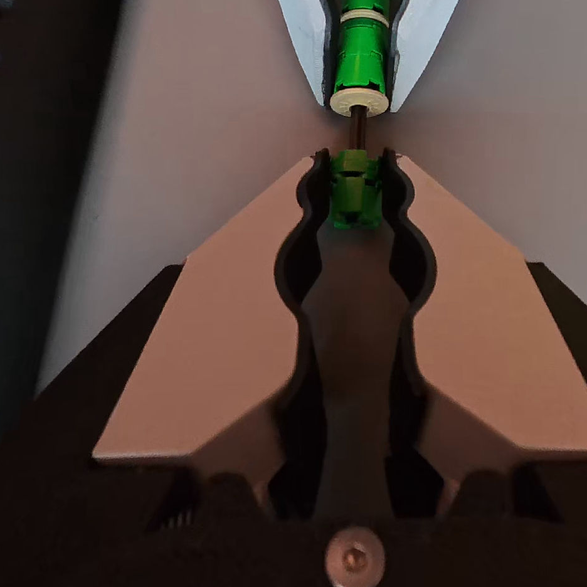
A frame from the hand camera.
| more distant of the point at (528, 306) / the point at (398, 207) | point at (398, 207) |
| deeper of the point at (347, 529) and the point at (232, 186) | point at (232, 186) |
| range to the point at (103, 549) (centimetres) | 6.4 |
